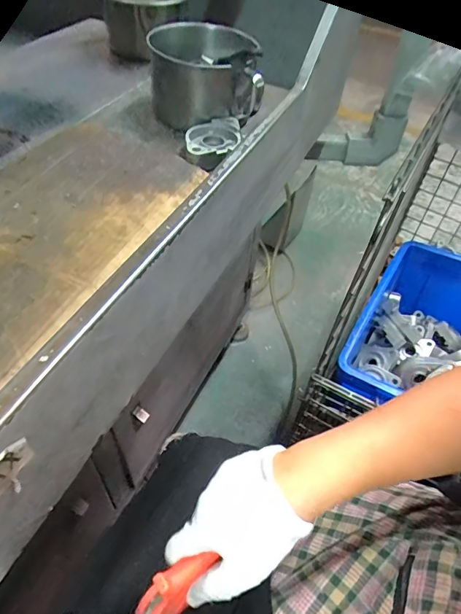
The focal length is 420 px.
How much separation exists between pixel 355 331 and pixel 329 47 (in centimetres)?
47.5

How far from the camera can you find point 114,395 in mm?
384

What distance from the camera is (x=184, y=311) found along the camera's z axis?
18.38 inches

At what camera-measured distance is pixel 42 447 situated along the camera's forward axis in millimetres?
299

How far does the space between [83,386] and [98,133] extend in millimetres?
288

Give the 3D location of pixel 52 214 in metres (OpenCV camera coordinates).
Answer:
(-0.161, -0.084, 0.385)

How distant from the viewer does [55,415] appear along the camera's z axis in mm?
301

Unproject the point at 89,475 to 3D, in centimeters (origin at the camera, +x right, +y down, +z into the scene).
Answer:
(-22.5, 26.9, 67.6)

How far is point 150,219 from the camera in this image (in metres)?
0.398

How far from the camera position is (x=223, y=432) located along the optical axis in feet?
3.824

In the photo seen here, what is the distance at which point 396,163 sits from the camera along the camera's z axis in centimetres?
230.0

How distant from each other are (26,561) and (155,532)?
31.6 centimetres

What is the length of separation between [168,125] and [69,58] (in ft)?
0.976

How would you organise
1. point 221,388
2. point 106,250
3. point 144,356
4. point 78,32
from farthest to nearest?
point 221,388
point 78,32
point 144,356
point 106,250

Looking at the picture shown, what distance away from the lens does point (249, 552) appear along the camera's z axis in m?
0.316

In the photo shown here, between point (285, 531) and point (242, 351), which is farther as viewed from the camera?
point (242, 351)

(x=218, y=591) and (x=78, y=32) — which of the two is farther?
(x=78, y=32)

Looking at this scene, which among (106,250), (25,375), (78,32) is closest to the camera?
(25,375)

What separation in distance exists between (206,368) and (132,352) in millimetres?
670

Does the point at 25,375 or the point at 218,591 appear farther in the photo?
the point at 218,591

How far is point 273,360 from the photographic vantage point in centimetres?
129.7

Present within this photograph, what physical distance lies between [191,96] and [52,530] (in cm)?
70.1

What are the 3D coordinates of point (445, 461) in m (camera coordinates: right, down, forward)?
(0.171, 0.123, 0.337)
